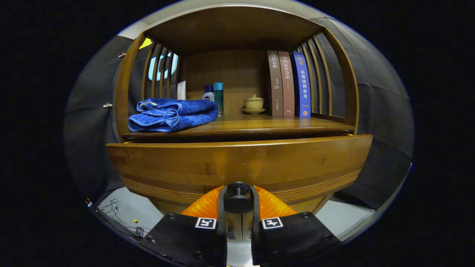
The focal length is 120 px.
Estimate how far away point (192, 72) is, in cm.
44.1
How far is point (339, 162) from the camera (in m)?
0.149
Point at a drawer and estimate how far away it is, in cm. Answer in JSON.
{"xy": [237, 163], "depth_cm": 14.1}
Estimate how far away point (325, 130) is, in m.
0.184
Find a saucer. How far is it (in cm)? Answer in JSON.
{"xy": [254, 112], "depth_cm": 42.3}
